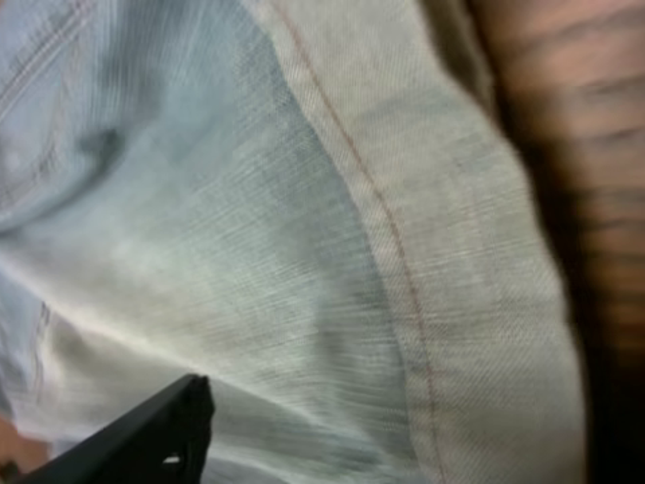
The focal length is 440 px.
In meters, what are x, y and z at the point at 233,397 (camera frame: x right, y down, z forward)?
(-0.031, 0.055, 0.158)

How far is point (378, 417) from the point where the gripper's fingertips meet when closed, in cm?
2.8

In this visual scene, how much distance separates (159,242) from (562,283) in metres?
0.144

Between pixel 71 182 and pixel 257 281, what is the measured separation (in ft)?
0.366

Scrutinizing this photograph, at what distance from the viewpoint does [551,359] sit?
8.6 centimetres

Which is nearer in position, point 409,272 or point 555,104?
point 555,104

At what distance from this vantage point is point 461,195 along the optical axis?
0.090 meters

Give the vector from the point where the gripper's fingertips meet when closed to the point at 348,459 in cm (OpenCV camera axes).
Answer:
(0.1, 3.2, 3.8)

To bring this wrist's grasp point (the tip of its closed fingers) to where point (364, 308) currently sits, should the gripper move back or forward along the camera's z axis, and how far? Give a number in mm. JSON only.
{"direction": "forward", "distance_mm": 21}

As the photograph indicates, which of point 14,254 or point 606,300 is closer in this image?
point 606,300

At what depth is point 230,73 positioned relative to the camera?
0.123 meters

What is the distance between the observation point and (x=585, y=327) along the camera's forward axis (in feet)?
0.270

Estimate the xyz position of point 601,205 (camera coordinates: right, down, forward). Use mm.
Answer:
(50, -7, 74)

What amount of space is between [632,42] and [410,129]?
4.2 centimetres

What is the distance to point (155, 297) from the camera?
0.184 meters

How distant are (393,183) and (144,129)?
0.102 m

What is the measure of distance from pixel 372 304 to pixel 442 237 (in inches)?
1.11

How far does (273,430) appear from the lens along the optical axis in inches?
5.87

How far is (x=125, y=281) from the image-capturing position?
0.648ft

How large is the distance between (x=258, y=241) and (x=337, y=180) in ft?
0.123

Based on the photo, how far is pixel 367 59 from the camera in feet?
0.309

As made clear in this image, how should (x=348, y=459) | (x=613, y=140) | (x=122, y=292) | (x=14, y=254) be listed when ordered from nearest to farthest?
(x=613, y=140) < (x=348, y=459) < (x=122, y=292) < (x=14, y=254)

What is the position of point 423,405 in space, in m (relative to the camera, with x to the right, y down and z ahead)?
(0.026, 0.041, 0.108)

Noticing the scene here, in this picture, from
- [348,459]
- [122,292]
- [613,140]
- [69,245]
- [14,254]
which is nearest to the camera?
[613,140]

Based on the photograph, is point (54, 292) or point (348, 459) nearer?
point (348, 459)

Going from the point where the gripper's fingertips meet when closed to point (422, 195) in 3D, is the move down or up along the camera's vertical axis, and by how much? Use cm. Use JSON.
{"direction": "up", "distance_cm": 4.5}

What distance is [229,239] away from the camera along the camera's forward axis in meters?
0.145
